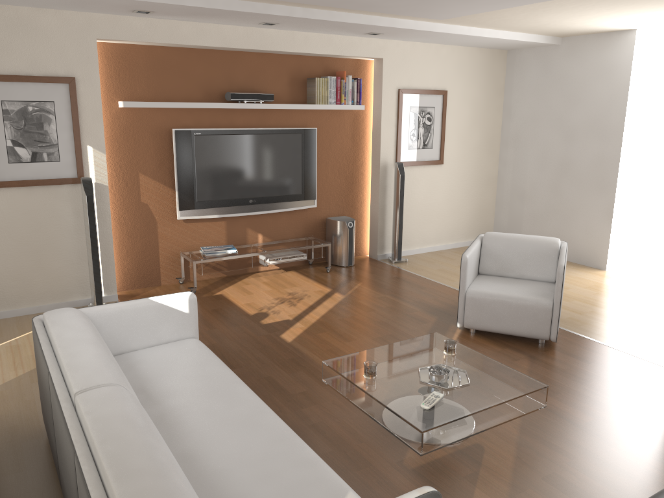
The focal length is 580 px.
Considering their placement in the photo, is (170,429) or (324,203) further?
(324,203)

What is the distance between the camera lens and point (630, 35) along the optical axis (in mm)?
5992

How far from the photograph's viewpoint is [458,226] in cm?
753

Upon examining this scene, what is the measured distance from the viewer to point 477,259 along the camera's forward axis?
4.94m

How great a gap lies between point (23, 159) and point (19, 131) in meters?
0.22

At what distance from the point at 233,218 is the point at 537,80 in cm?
406

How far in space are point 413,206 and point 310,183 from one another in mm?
1411

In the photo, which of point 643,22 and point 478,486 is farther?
point 643,22

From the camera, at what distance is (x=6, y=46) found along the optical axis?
4.51m

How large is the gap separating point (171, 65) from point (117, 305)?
2.99m

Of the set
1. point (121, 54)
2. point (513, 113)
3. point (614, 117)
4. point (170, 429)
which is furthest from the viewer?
point (513, 113)

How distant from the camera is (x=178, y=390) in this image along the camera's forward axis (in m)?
2.88

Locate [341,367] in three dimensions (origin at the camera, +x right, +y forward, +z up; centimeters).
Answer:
(5, 333, -69)

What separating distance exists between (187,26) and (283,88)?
123cm

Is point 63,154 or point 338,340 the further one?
point 63,154

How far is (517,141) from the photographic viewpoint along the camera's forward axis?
24.2ft

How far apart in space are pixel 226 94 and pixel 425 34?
83.7 inches

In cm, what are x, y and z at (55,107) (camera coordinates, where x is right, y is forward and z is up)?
(-229, 476, 117)

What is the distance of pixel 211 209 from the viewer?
5.86 meters

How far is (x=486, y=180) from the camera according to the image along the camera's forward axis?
25.0 ft

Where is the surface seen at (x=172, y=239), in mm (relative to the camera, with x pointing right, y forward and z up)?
(-1603, 5790, 95)

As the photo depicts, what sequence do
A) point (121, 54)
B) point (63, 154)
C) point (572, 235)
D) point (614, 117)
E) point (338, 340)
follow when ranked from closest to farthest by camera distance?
point (338, 340)
point (63, 154)
point (121, 54)
point (614, 117)
point (572, 235)

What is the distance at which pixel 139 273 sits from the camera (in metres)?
5.68
